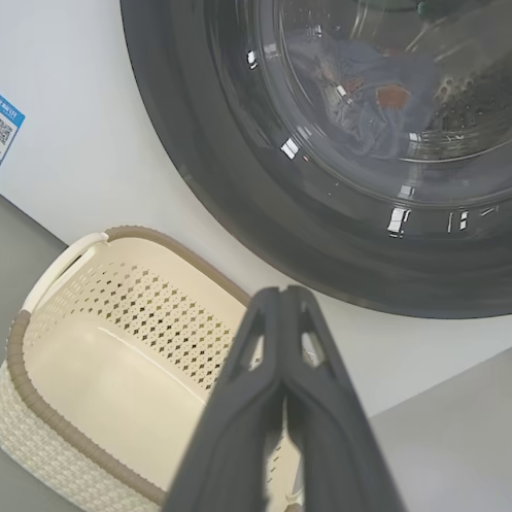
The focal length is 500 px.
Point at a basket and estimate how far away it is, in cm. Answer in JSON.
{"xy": [121, 333], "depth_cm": 59.3}
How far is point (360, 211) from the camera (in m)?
0.45
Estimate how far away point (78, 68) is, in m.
0.46
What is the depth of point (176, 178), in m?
0.50
